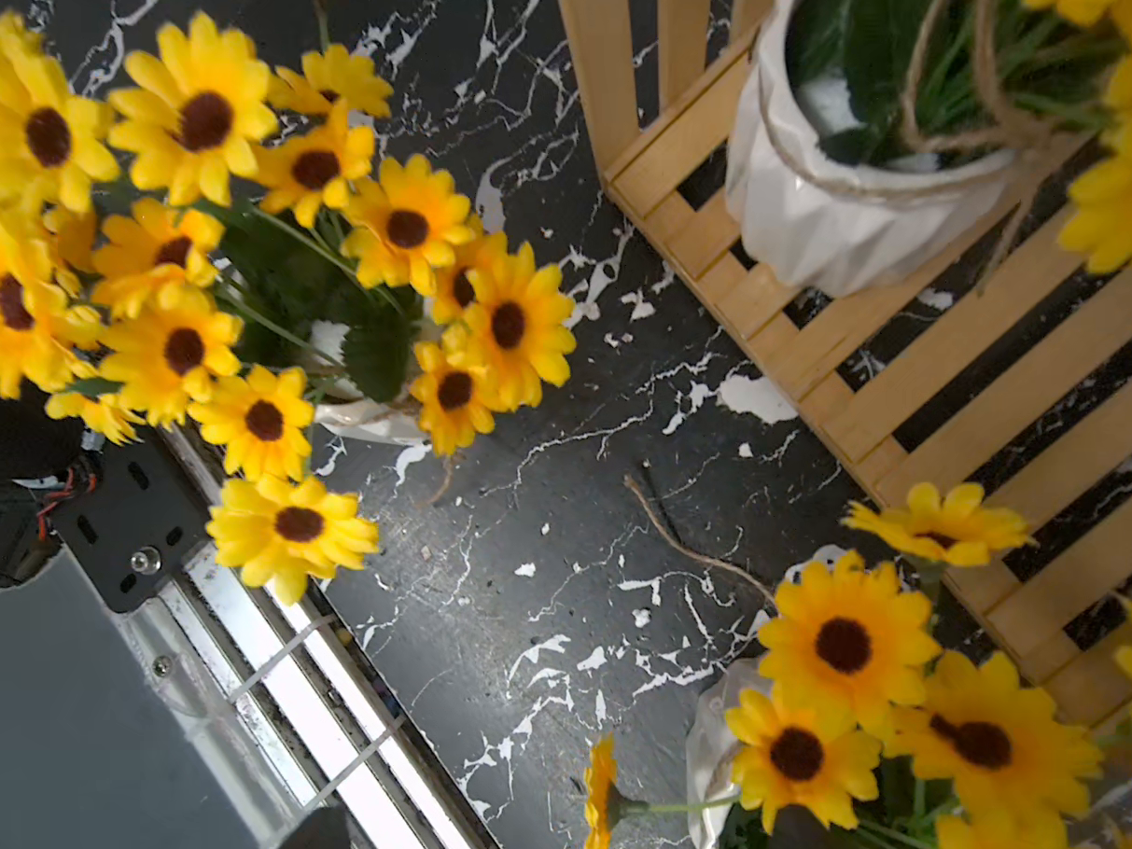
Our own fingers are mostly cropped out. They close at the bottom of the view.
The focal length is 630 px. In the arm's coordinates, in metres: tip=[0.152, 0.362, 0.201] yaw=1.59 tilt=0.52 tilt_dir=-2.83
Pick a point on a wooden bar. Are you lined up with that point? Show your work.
Wooden bar: pixel (1125, 549)
Spot straight below the gripper: (634, 615)
Error right in the image ≈ 0.184 m
Error up in the image ≈ 0.031 m
Image right, in the arm's axes = (cos(yaw), sin(yaw)) = (cos(1.59), sin(1.59)) = (-0.019, 1.000)
Image up, in the arm's axes = (-sin(yaw), cos(yaw)) = (-1.000, -0.019)
Move = error right × image right + error up × image up = 0.184 × (-0.019, 1.000) + 0.031 × (-1.000, -0.019) = (-0.034, 0.183) m
Goal = tip + move = (0.152, 0.362) + (-0.034, 0.183) = (0.118, 0.545) m
Length of the move = √((-0.034)² + 0.183²) = 0.186 m
Lined up (within 0.02 m)? 0.186 ≥ 0.02, so no
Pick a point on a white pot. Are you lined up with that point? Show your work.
White pot: pixel (845, 230)
Spot straight below the gripper: (634, 615)
Error right in the image ≈ 0.069 m
Error up in the image ≈ 0.126 m
Image right, in the arm's axes = (cos(yaw), sin(yaw)) = (cos(1.59), sin(1.59)) = (-0.019, 1.000)
Image up, in the arm's axes = (-sin(yaw), cos(yaw)) = (-1.000, -0.019)
Move = error right × image right + error up × image up = 0.069 × (-0.019, 1.000) + 0.126 × (-1.000, -0.019) = (-0.127, 0.067) m
Goal = tip + move = (0.152, 0.362) + (-0.127, 0.067) = (0.025, 0.429) m
Length of the move = √((-0.127)² + 0.067²) = 0.144 m
Lined up (within 0.02 m)? 0.144 ≥ 0.02, so no
